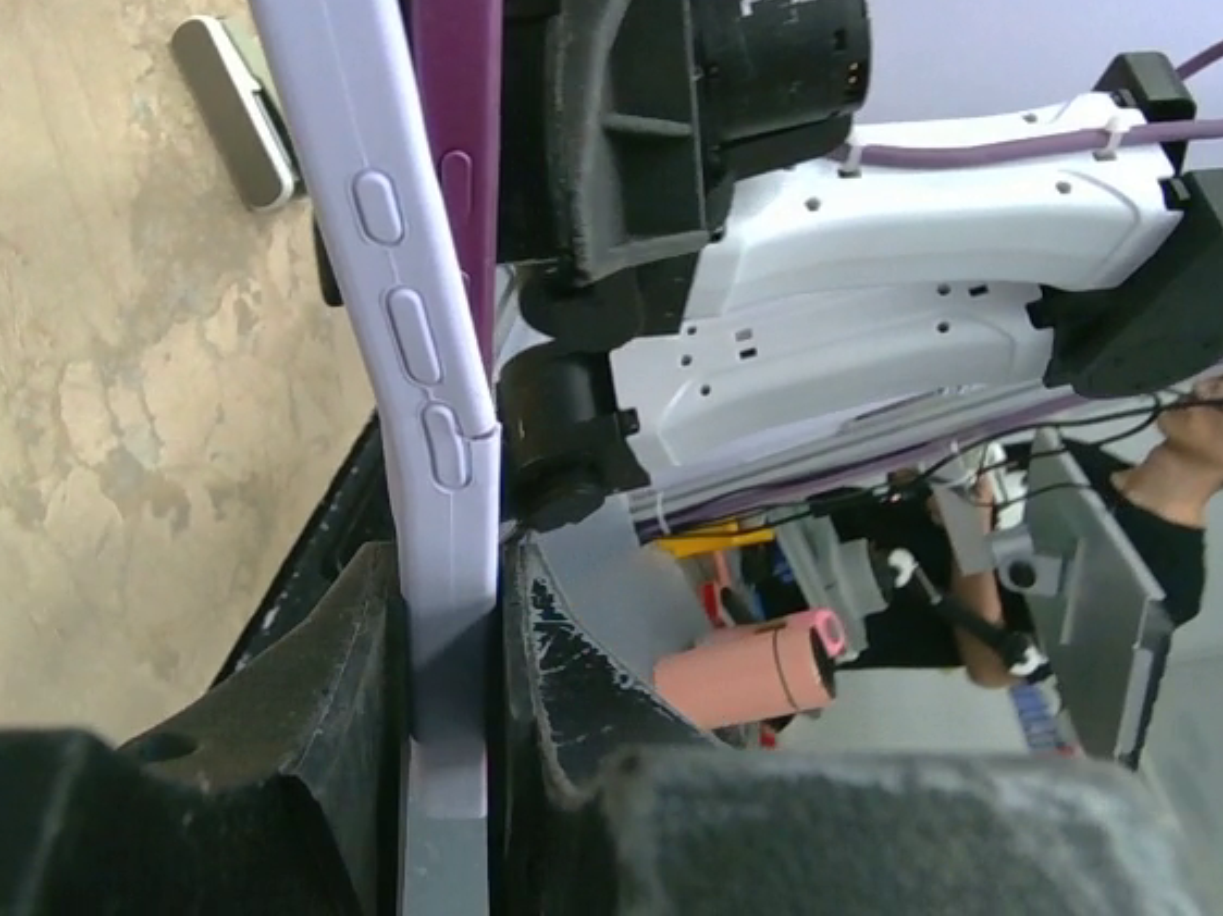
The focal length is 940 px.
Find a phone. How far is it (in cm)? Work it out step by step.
Location: (223, 83)
Edges: (193, 18), (281, 204)
Span in the image = sqrt((281 - 193)^2 + (204 - 18)^2) = 206 px
Physical span ≈ 10.6 cm
Distance = focal length * physical span / span in the image = 940 * 10.6 / 206 = 48.4 cm
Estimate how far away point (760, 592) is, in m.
1.198
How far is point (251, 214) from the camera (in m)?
0.514
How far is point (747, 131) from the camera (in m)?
0.281
